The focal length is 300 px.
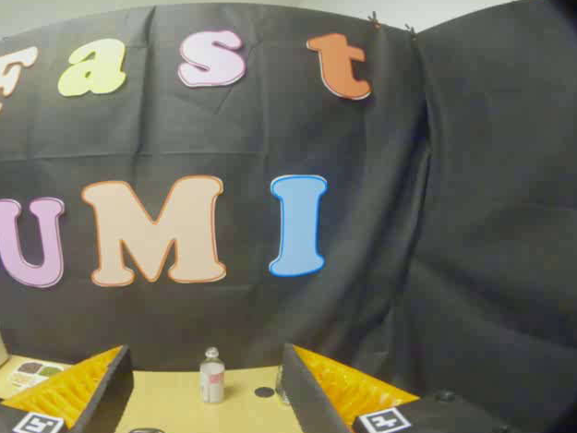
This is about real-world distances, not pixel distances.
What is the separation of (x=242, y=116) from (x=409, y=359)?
1.039m

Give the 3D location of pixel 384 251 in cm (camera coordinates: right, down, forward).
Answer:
(33.7, 13.0, 98.4)

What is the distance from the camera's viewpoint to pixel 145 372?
0.717 m

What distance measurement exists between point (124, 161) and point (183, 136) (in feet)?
0.592

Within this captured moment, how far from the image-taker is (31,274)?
606mm

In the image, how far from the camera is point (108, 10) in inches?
25.80

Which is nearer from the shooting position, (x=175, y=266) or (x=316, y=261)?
(x=175, y=266)

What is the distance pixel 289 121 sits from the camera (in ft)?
2.799

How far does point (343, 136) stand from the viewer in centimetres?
92.5

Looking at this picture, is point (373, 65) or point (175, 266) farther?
point (373, 65)

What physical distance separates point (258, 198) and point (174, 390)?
26.41 inches

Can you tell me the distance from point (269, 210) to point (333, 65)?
644mm

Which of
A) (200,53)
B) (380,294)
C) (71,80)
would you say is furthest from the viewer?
(380,294)

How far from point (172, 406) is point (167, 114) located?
2.956 ft

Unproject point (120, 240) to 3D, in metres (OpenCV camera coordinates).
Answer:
(-0.434, 0.071, 0.682)

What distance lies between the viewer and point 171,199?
28.91 inches

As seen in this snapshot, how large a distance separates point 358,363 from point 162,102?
1.176 metres

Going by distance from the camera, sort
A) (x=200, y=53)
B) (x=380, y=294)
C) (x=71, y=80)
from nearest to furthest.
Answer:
(x=71, y=80), (x=200, y=53), (x=380, y=294)

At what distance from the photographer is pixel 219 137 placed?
2.569 feet

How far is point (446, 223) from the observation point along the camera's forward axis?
89.6 cm

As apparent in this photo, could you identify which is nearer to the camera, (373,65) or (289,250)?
(289,250)

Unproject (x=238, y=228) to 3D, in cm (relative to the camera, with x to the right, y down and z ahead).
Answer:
(-13.5, 3.7, 80.4)

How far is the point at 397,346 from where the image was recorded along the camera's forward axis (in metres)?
0.931
